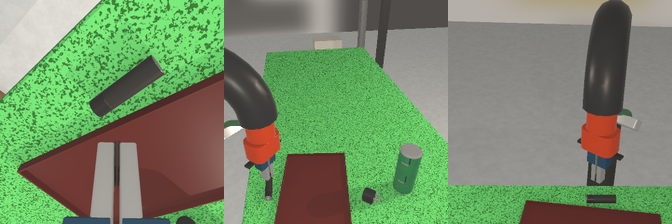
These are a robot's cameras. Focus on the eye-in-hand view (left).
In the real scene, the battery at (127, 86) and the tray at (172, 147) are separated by 99 millimetres, point to point.
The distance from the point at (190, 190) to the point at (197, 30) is 203 millimetres.
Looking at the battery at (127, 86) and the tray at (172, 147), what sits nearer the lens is the battery.
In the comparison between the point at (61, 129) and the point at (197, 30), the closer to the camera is the point at (197, 30).
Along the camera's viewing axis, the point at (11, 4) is 869 millimetres out.
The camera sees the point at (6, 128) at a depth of 207 millimetres.
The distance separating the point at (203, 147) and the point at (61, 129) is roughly 152 millimetres.
